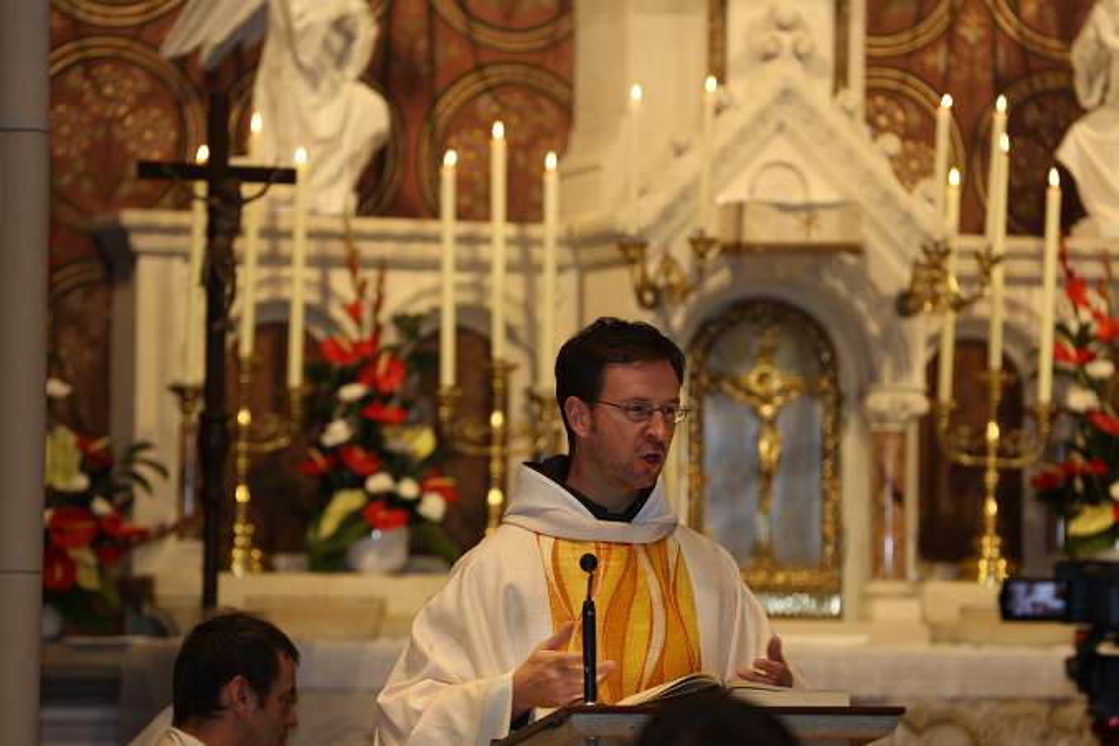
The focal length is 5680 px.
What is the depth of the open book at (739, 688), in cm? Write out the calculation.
Edge pixels: (621, 699), (851, 702)
Physical span: about 38.3 cm
Span in the image = sqrt((851 - 621)^2 + (702 - 699)^2) = 230 px
Depth = focal length * physical span / span in the image = 5680 * 38.3 / 230 = 945.8 cm
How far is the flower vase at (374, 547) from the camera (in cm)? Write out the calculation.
Edge pixels: (348, 550), (408, 550)
Physical span: about 18.7 cm
Span in the image = 408 - 348 = 60 px
Depth = focal length * physical span / span in the image = 5680 * 18.7 / 60 = 1770.3 cm
